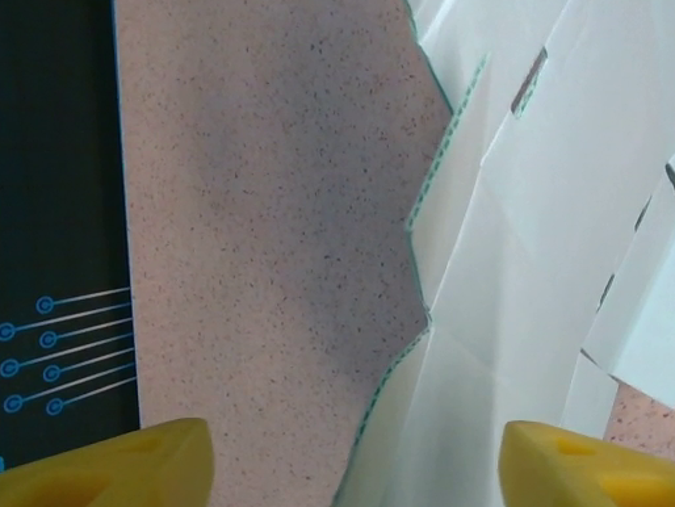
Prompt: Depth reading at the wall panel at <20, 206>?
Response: It's roughly 501 millimetres from the lens.

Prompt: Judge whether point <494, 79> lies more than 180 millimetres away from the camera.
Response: no

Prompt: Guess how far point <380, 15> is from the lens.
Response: I'd say 377 millimetres.

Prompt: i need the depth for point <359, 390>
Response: Depth: 430 millimetres.

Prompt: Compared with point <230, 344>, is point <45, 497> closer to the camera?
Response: yes

